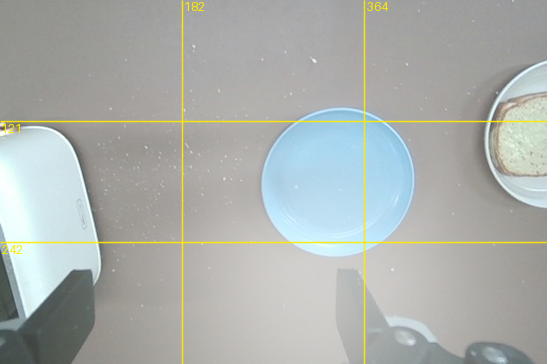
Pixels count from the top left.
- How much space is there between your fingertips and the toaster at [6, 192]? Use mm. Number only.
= 301
